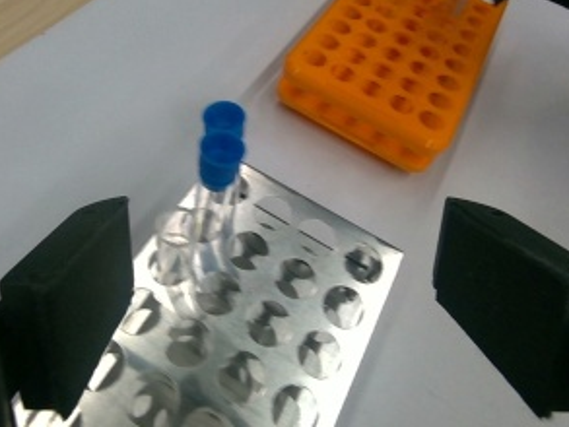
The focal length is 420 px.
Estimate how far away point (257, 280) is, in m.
0.18
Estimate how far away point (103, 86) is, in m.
0.32
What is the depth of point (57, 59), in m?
0.32
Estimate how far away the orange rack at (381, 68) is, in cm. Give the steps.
Physical size ≈ 12.2 cm
Edges: (327, 12), (474, 85)
Size in the image = √((474 - 327)² + (85 - 12)²) = 164 px
Depth = focal length × physical size / size in the image = 420 × 12.2 / 164 = 31.2 cm
